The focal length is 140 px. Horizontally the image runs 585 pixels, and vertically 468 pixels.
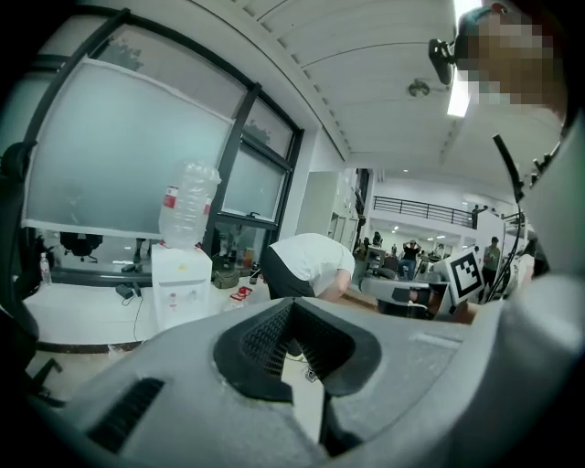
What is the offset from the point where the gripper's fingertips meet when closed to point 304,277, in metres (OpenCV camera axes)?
(0.069, 0.237, 0.705)

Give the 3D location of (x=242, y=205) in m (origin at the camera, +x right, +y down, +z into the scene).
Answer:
(-0.546, -0.275, 1.457)

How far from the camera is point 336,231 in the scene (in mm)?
1704

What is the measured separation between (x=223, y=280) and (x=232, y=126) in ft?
4.909

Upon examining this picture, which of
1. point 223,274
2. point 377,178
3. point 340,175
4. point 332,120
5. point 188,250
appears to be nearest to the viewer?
point 188,250

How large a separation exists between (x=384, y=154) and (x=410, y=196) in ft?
17.511

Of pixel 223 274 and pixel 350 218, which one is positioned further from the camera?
pixel 350 218

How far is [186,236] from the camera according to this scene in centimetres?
58.8

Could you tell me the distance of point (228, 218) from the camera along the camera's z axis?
1299 mm

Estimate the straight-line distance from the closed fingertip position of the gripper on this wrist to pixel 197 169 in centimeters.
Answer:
71.4

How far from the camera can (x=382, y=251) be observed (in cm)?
271.8

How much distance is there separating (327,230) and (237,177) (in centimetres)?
113.0

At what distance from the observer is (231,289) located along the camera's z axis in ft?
4.110

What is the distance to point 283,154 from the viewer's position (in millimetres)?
1827

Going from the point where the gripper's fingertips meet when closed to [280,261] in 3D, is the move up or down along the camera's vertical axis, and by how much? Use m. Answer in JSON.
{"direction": "down", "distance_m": 0.145}

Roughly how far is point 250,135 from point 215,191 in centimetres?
92.7

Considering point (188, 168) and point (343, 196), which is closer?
point (188, 168)

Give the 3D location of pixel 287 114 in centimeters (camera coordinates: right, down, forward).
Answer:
(-6.6, -160.1, 158.1)

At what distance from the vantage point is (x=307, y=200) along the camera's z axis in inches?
66.56

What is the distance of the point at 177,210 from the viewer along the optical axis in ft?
1.748

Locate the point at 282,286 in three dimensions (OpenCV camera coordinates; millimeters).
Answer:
(-58, 350, 815)

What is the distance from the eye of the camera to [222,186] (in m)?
1.164

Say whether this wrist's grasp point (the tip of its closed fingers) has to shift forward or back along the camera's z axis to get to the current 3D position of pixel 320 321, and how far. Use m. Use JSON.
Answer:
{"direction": "back", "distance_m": 0.033}

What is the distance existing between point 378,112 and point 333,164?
1.130m

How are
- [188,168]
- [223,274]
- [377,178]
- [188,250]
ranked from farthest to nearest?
[377,178] → [223,274] → [188,250] → [188,168]

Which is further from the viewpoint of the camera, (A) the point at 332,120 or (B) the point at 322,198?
(A) the point at 332,120

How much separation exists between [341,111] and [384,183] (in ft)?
21.296
